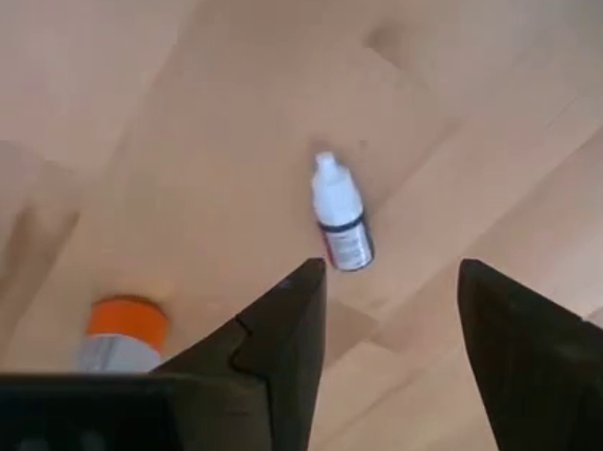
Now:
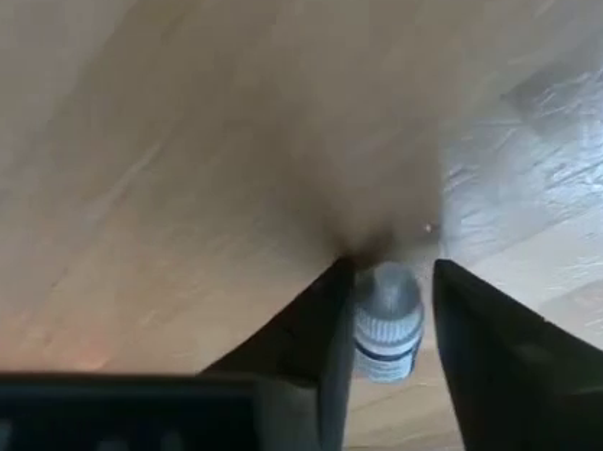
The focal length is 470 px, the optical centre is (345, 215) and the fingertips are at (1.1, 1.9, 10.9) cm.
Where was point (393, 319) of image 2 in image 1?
[331, 185]
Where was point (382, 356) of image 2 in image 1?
[335, 227]
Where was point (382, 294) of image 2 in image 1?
[322, 167]
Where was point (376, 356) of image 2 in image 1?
[331, 228]
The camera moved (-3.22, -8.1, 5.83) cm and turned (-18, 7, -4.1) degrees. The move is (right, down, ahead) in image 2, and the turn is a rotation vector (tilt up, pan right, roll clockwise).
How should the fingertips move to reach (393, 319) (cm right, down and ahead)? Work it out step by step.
Same point in image 1: (331, 185)
Lens distortion: small
With the camera's turn undone = (331, 185) rotated by (18, -7, 4.1) degrees = (277, 24)
Shift in y = 24 − 319 = -295 px
Pixels from centre = 24 − 215 = -191 px
Depth = (focal length × move down − pixels from centre × move ahead) ÷ shift = (470 × (-8.1) − (-191) × 5.83) ÷ (-295) = (-3807 − (-1113.53)) ÷ (-295) = -2693.47 ÷ (-295) = 9.1 cm
Right of the camera = (x − centre x) × depth ÷ focal length = (393 − 345) × 9.1 ÷ 470 = 0.9 cm
Down from the camera = (y − centre y) × depth ÷ focal length = (319 − 215) × 9.1 ÷ 470 = 2.0 cm
From the fingertips = (right, down, depth) − fingertips = (0.9, 2.0, 9.1) − (1.1, 1.9, 10.9) = (-0.2, 0.1, -1.8) cm
Between the fingers? yes
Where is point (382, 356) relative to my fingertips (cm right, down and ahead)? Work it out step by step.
Same point in image 1: (335, 227)
Lens distortion: small
With the camera's turn undone = (335, 227) rotated by (18, -7, 4.1) degrees = (280, 72)
Shift in y = 72 − 356 = -284 px
Pixels from centre = 72 − 215 = -143 px
Depth = (focal length × move down − pixels from centre × move ahead) ÷ shift = (470 × (-8.1) − (-143) × 5.83) ÷ (-284) = (-3807 − (-833.69)) ÷ (-284) = -2973.31 ÷ (-284) = 10.5 cm
Right of the camera = (x − centre x) × depth ÷ focal length = (382 − 345) × 10.5 ÷ 470 = 0.8 cm
Down from the camera = (y − centre y) × depth ÷ focal length = (356 − 215) × 10.5 ÷ 470 = 3.1 cm
From the fingertips = (right, down, depth) − fingertips = (0.8, 3.1, 10.5) − (1.1, 1.9, 10.9) = (-0.3, 1.2, -0.4) cm
Between the fingers? maybe
